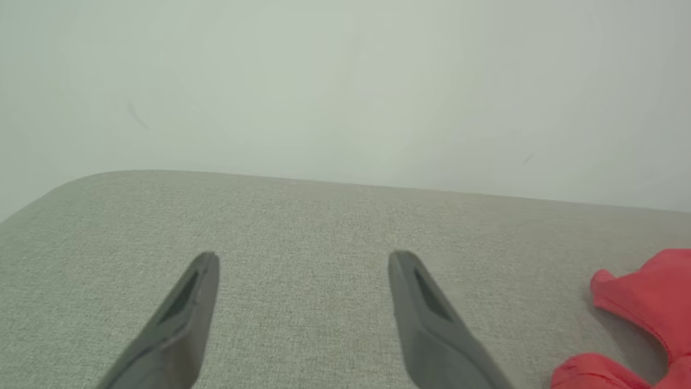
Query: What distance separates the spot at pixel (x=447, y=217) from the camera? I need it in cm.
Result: 40.9 cm.
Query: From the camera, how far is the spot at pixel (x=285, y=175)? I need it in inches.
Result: 25.7 in.
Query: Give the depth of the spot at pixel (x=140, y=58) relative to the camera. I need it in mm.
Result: 592 mm.
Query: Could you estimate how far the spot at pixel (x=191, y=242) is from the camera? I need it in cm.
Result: 32.7 cm.
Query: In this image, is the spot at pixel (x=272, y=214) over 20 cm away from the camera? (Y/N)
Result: Y.
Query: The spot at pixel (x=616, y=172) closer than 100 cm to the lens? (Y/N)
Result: Y.
